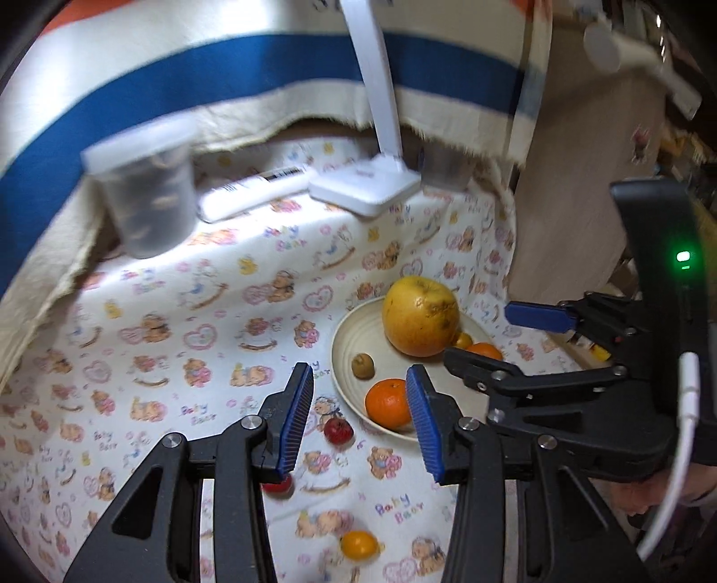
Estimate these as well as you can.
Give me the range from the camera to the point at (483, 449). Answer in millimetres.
63 millimetres

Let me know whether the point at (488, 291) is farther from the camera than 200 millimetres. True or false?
true

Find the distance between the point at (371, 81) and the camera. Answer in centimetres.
19.8 centimetres

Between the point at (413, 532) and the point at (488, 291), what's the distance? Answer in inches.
15.9 inches

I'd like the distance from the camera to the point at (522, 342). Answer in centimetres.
34.7 centimetres

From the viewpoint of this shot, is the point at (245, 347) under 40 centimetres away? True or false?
true

